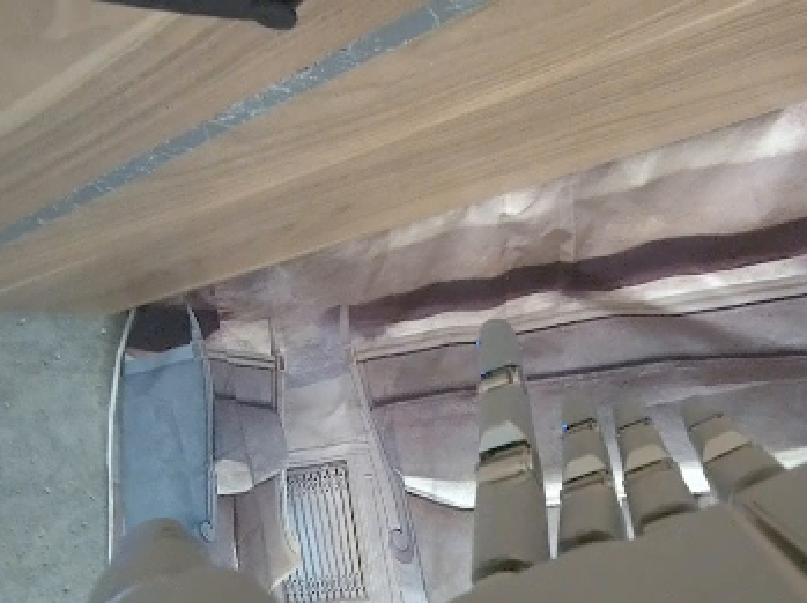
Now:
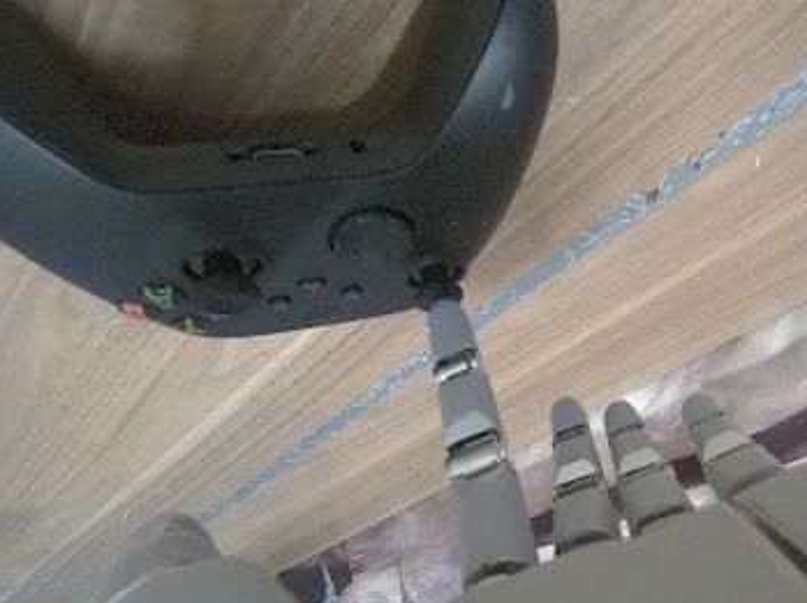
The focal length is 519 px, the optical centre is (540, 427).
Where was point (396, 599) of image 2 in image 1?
[264, 351]
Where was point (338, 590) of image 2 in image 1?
[205, 334]
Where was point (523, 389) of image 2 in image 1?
[398, 157]
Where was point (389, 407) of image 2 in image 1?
[253, 136]
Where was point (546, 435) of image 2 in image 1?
[426, 217]
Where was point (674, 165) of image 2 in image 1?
out of view
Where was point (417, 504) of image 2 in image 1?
[291, 261]
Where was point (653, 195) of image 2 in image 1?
out of view
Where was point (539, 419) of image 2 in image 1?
[417, 196]
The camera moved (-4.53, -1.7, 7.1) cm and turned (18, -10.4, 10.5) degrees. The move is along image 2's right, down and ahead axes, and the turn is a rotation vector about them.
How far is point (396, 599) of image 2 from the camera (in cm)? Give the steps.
Match in image 1: (264, 351)
Lens distortion: small, but non-square pixels can throw off triangulation
Estimated depth ≈ 71.6 cm
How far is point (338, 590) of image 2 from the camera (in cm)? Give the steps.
Match in image 1: (205, 334)
Lens distortion: small, but non-square pixels can throw off triangulation
Estimated depth ≈ 79.2 cm
